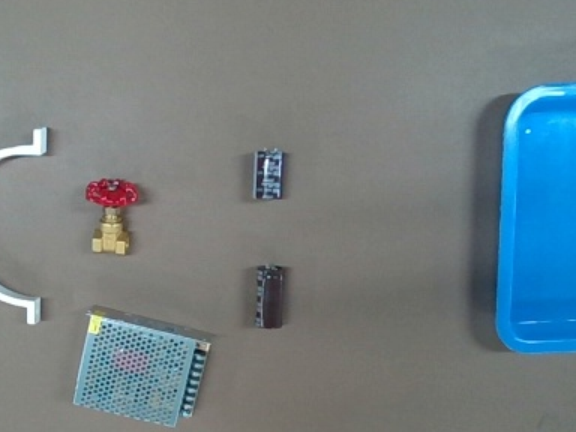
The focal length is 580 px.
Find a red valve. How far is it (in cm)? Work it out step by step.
Location: (113, 194)
Endpoints: (86, 192), (137, 192)
Apparent span = 137 - 86 = 51 px
True span ≈ 4.9 cm
Depth = focal length × true span / apparent span = 580 × 4.9 / 51 = 55.7 cm
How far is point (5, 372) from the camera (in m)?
0.635
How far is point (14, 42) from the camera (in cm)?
56.9
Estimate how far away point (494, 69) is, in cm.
56.9
